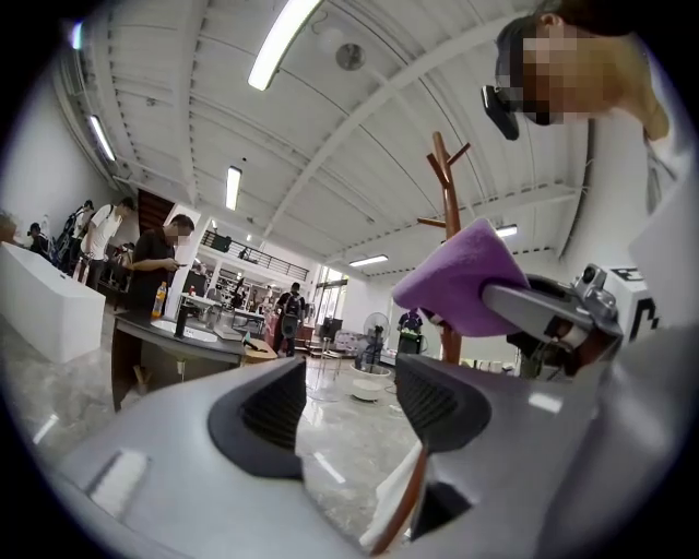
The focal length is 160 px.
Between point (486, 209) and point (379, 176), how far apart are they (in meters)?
1.55

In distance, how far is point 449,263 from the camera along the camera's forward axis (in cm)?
13.7

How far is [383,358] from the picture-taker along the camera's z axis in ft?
14.86

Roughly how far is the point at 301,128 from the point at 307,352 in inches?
176.66

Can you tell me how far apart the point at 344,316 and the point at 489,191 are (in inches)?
186.10

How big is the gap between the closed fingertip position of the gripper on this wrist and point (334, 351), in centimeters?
514.4

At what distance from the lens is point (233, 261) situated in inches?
203.21

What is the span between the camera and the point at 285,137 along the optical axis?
4.856 ft

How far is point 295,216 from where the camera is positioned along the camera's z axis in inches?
121.30

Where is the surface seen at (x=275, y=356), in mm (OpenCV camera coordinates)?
(-991, 1018, 1884)

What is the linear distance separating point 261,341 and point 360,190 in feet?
9.21

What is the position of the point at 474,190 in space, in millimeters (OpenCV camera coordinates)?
(1583, -1136, 1703)

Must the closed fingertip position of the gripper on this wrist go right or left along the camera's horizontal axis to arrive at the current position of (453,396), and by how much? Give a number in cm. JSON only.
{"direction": "right", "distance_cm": 2.9}

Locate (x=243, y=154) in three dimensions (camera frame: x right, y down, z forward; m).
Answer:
(-1.519, -1.709, 1.705)

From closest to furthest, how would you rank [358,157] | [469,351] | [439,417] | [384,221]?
[439,417] → [358,157] → [384,221] → [469,351]

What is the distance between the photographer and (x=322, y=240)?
12.735 ft

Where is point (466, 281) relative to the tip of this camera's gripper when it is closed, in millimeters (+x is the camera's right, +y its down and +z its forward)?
(97, -50, 24)

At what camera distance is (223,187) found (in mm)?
2350

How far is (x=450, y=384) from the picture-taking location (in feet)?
0.16

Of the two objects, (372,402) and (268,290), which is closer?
(372,402)

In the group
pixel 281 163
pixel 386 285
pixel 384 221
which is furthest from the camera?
pixel 386 285

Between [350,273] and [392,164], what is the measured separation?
3.42 m

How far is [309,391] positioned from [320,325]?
3.16 meters

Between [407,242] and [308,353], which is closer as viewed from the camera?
[407,242]

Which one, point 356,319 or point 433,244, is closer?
point 433,244

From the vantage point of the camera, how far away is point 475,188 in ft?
5.47

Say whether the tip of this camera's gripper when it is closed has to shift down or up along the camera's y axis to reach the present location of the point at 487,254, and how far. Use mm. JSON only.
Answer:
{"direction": "up", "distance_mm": 73}
